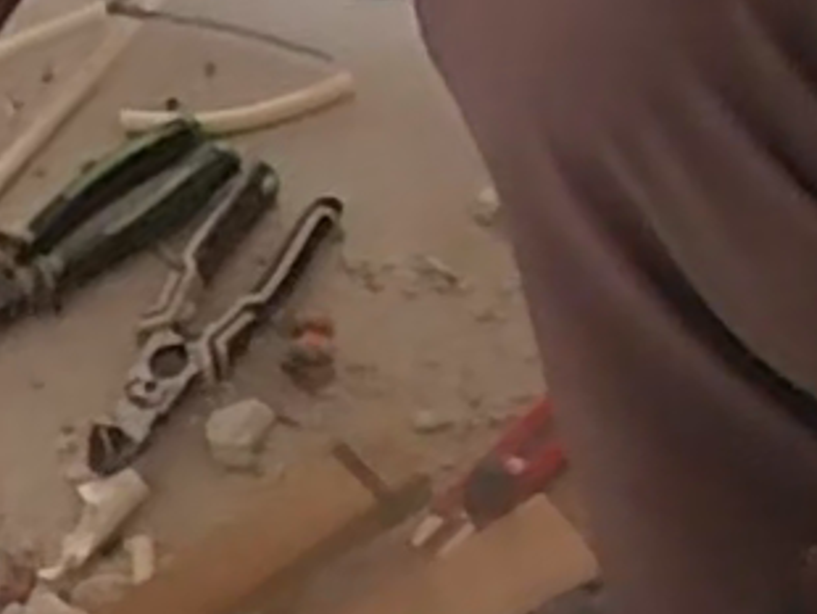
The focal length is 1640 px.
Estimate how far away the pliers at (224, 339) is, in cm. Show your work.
Opposite edges: (318, 196), (117, 474)
Actual size across the view ≈ 16.2 cm
Apparent size = √((318 − 117)² + (474 − 196)²) = 343 px
Distance from the camera = focal length × actual size / apparent size = 1640 × 16.2 / 343 = 77.5 cm
